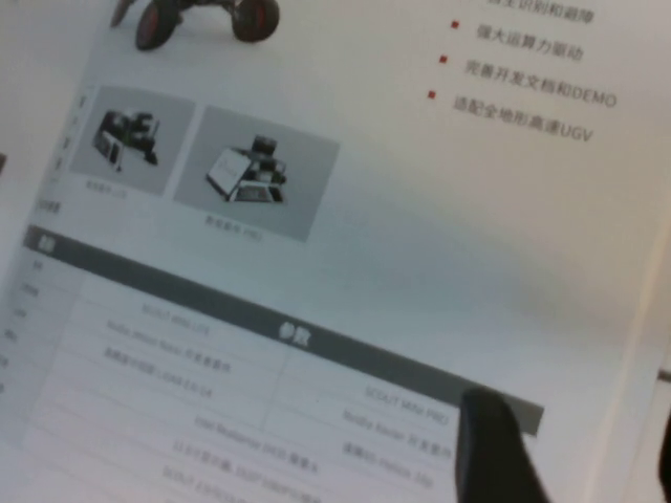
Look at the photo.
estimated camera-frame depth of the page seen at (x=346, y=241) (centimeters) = 18
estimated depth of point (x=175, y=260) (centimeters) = 20
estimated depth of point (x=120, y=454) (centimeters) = 19
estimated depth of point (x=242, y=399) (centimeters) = 18
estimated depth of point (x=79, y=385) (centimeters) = 20
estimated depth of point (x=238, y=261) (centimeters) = 19
